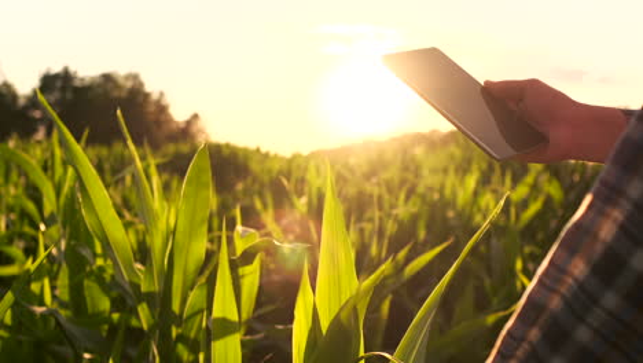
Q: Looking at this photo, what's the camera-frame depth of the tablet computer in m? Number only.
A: 1.44
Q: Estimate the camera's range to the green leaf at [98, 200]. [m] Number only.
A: 1.43
